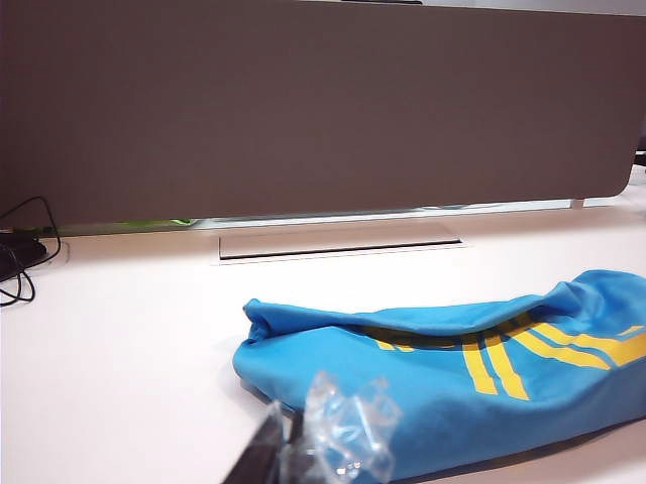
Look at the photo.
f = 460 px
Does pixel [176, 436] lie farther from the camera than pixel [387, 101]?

no

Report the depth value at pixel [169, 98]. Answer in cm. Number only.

65.1

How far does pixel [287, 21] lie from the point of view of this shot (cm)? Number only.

64.0

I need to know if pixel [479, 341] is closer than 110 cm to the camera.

yes

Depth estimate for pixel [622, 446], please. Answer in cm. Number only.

33.8

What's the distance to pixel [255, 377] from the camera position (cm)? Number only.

36.8

